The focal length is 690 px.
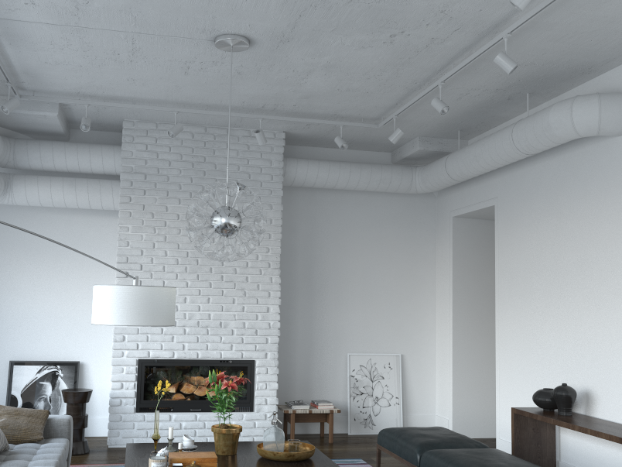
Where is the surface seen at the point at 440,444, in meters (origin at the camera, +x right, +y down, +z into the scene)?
(0.90, 1.48, 4.82)

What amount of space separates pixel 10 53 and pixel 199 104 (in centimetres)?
175

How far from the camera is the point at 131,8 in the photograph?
14.1 ft

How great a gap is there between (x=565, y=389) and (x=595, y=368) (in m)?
0.29

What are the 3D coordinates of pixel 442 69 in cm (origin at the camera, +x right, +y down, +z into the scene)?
(101, -126, 532)

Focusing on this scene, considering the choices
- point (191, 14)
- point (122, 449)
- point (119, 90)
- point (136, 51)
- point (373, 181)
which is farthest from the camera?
point (373, 181)

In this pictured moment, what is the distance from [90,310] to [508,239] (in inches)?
169

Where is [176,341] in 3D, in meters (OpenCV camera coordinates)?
(-1.33, 1.07, 6.73)

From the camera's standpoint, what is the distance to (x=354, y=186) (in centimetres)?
755

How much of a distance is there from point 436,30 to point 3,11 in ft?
9.25

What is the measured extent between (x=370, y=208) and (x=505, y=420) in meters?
2.78

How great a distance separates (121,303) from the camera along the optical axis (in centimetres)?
338

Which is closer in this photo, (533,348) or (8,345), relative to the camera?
(533,348)

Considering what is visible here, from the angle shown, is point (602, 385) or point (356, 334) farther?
point (356, 334)

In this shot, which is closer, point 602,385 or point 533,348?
point 602,385

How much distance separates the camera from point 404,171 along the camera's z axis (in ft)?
25.1

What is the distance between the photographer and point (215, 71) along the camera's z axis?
543cm

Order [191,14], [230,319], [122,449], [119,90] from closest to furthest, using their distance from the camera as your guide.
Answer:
1. [191,14]
2. [119,90]
3. [122,449]
4. [230,319]

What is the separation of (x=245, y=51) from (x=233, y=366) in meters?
3.26

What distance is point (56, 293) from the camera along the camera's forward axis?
705cm

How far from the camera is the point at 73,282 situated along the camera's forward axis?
7.11m

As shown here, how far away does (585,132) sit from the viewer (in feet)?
16.8

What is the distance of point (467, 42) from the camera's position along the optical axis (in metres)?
4.80
